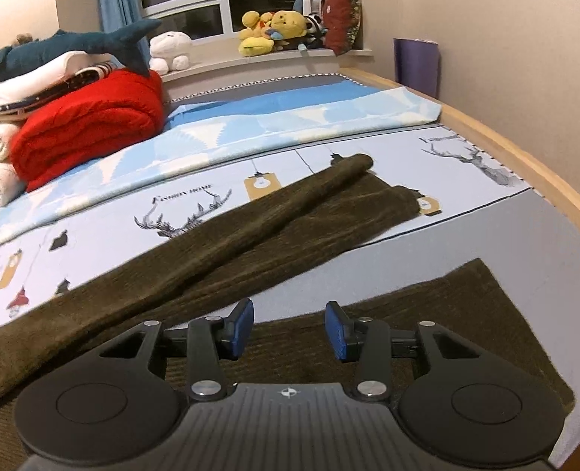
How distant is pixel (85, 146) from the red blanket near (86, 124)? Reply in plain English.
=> Just about 8 cm.
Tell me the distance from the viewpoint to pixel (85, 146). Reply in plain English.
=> Depth: 69 cm.
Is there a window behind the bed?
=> Yes, there is.
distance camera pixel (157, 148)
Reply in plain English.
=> Looks like 70 cm.
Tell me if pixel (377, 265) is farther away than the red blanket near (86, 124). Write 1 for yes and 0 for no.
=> 0
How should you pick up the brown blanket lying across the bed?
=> Pinch a raised fold or edge of the fabric and lift it slowly so it doesn't drag the bedding along.
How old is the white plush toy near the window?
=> I can't tell its age from a photo.
